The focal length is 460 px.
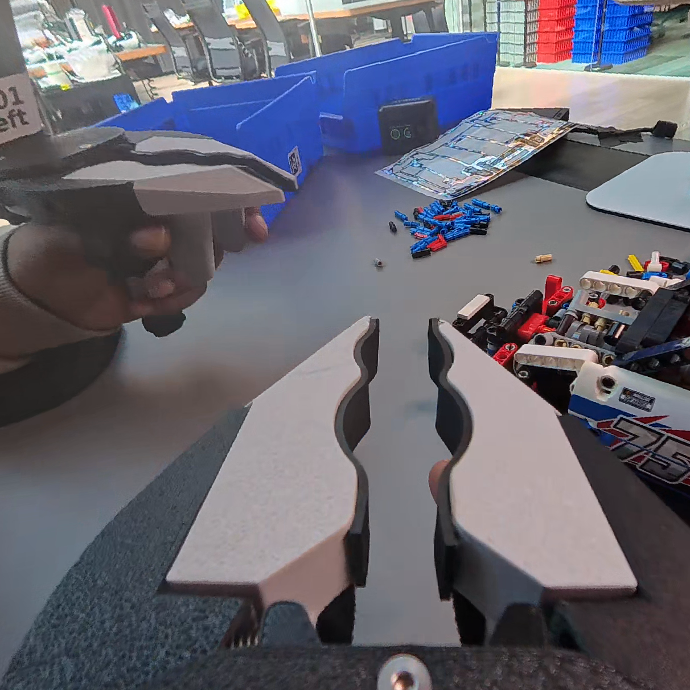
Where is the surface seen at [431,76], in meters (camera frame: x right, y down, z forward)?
(0.131, -0.378, 0.653)

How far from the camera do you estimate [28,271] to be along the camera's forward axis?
11.36 inches

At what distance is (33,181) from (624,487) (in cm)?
27.0

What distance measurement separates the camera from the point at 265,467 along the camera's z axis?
3.28 inches

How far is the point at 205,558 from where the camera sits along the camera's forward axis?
0.069 m

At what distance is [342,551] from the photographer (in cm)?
6.9

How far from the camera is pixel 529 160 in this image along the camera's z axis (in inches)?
20.53

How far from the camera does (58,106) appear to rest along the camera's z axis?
7.868 feet

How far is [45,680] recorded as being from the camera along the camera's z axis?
57 mm

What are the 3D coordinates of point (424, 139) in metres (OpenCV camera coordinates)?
(0.113, -0.270, 0.609)

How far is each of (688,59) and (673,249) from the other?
4919 mm

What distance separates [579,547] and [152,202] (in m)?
0.222

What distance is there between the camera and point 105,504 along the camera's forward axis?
0.818 ft
